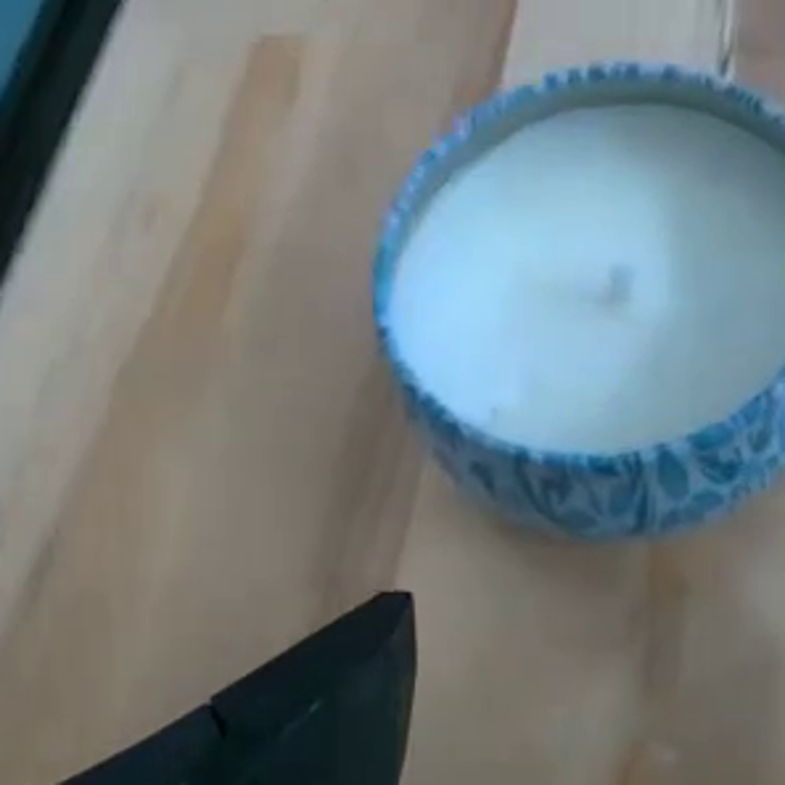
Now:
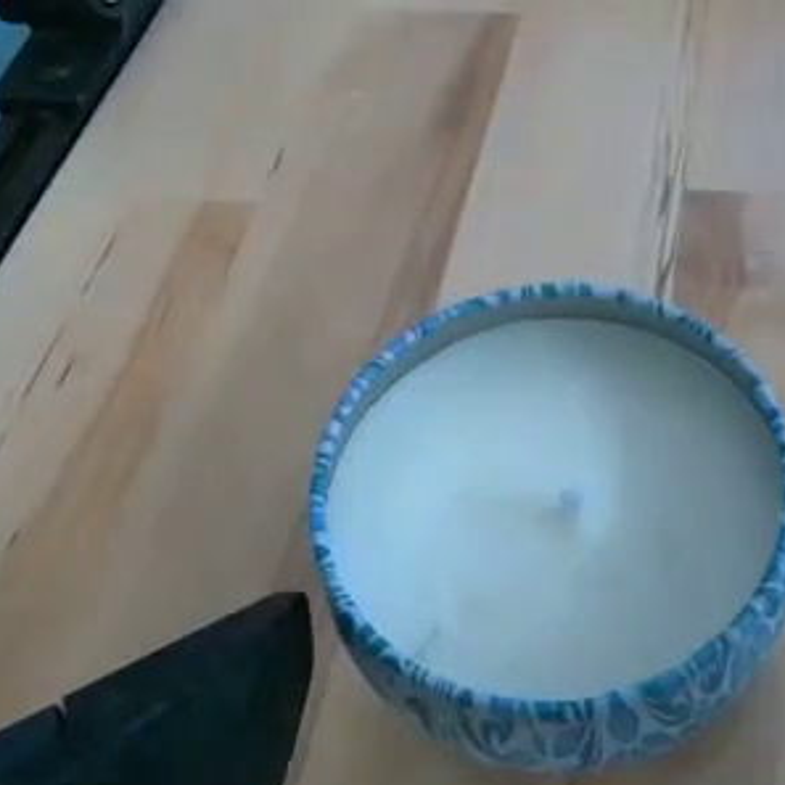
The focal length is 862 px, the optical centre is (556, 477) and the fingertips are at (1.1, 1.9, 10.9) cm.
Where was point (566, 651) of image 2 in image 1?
[620, 417]
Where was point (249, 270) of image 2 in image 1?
[311, 99]
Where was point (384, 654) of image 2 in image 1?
[445, 419]
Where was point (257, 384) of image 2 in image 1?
[323, 211]
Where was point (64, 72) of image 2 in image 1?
out of view
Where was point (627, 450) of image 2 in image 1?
[680, 227]
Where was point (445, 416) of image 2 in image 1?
[502, 206]
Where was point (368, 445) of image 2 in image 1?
[428, 238]
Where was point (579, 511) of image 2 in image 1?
[631, 287]
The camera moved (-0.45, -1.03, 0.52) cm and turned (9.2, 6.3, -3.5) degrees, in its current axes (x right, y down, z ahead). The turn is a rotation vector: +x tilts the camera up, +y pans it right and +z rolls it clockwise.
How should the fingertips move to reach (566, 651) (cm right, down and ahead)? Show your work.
Same point in image 1: (620, 417)
Lens distortion: small
With the camera's turn undone = (620, 417) rotated by (-9.2, -6.3, 3.5) degrees = (524, 557)
Disparity in y = 557 − 651 = -94 px
Pixels from centre = 557 − 477 = 80 px
Depth = (focal length × move down − pixels from centre × move ahead) ÷ disparity = (862 × (-1.03) − 80 × 0.52) ÷ (-94) = (-887.86 − 41.6) ÷ (-94) = -929.46 ÷ (-94) = 9.9 cm
Right of the camera = (x − centre x) × depth ÷ focal length = (566 − 556) × 9.9 ÷ 862 = 0.1 cm
Down from the camera = (y − centre y) × depth ÷ focal length = (651 − 477) × 9.9 ÷ 862 = 2.0 cm
Offset = (right, down, depth) − fingertips = (0.1, 2.0, 9.9) − (1.1, 1.9, 10.9) = (-1.0, 0.1, -1.0) cm
Is that point where the fingertips would close? yes
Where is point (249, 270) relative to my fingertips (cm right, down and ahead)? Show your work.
Same point in image 1: (311, 99)
Lens distortion: small
With the camera's turn undone = (311, 99) rotated by (-9.2, -6.3, 3.5) degrees = (241, 228)
Disparity in y = 228 − 270 = -42 px
Pixels from centre = 228 − 477 = -249 px
Depth = (focal length × move down − pixels from centre × move ahead) ÷ disparity = (862 × (-1.03) − (-249) × 0.52) ÷ (-42) = (-887.86 − (-129.48)) ÷ (-42) = -758.38 ÷ (-42) = 18.1 cm
Right of the camera = (x − centre x) × depth ÷ focal length = (249 − 556) × 18.1 ÷ 862 = -6.4 cm
Down from the camera = (y − centre y) × depth ÷ focal length = (270 − 477) × 18.1 ÷ 862 = -4.3 cm
Offset = (right, down, depth) − fingertips = (-6.4, -4.3, 18.1) − (1.1, 1.9, 10.9) = (-7.5, -6.2, 7.2) cm
Is that point where the fingertips would close? no
